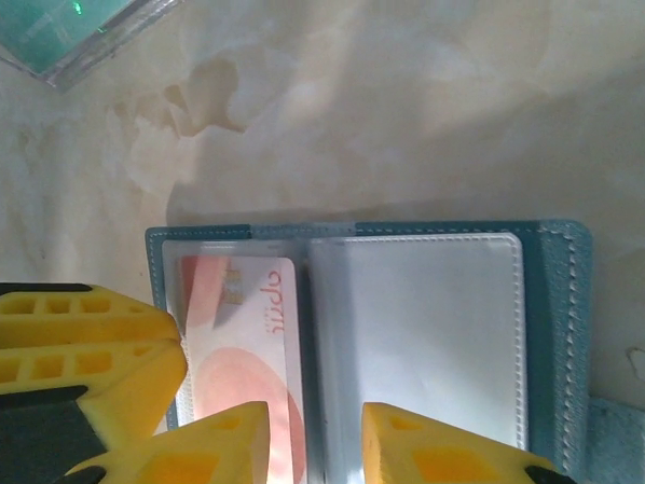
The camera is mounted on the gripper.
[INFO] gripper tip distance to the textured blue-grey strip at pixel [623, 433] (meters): 0.070
